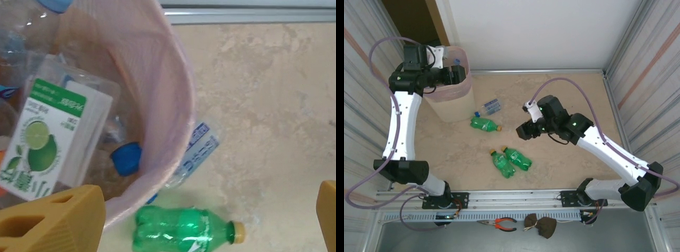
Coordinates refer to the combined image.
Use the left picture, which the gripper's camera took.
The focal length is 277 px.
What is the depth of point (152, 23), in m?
0.206
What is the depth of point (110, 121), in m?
0.267
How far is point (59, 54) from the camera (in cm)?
29.1
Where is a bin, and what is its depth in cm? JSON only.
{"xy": [175, 74], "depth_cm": 19.5}
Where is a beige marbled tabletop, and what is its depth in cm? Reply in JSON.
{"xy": [300, 103], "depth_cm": 59.5}
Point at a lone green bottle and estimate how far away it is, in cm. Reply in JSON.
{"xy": [181, 232], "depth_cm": 36.6}
